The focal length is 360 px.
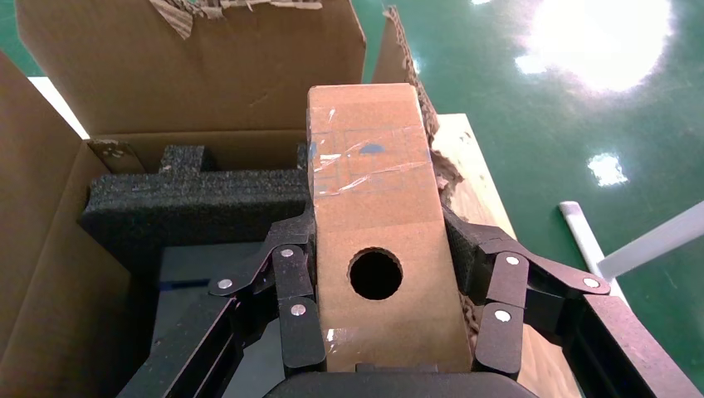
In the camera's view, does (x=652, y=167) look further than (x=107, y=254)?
Yes

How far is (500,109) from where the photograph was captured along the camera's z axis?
5.126 ft

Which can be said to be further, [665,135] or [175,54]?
[665,135]

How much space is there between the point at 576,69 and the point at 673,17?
94.8 cm

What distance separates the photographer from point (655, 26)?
2046mm

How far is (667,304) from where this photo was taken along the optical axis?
1146 millimetres

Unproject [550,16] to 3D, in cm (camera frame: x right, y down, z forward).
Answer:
(107.4, -101.9, 196.0)

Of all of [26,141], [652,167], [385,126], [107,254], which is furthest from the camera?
[652,167]

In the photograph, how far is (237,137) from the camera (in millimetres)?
387

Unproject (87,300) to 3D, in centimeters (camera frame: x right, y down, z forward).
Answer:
(-25.1, 9.2, 33.8)

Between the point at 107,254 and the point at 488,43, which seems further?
the point at 488,43

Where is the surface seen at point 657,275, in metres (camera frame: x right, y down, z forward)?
(1.004, 0.241, 1.189)

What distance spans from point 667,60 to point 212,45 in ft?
8.192

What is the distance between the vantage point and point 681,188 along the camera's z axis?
1492 mm

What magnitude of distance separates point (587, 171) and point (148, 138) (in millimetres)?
1597

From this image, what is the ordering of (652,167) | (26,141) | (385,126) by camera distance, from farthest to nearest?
1. (652,167)
2. (26,141)
3. (385,126)

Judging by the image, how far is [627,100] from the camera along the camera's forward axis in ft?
5.601

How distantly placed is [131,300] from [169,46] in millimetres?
292

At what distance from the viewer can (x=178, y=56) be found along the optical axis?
11.88 inches

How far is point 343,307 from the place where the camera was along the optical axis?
4.83 inches

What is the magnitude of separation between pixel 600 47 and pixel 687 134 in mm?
610

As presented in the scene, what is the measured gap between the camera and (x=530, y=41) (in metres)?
1.824

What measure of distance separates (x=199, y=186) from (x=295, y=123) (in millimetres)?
117
